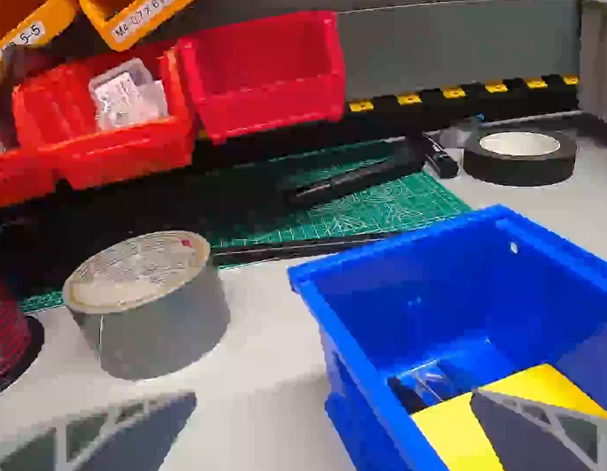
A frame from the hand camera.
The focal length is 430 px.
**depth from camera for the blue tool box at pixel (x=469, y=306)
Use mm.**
Around 197 mm.

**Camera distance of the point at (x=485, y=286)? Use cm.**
Around 19.6 cm.

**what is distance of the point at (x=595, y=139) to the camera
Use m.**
Around 0.473 m.

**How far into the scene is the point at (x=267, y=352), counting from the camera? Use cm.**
Around 23.9 cm.

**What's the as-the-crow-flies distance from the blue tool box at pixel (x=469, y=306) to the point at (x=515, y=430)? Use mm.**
Around 122 mm.

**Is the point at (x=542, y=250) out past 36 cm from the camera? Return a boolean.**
False

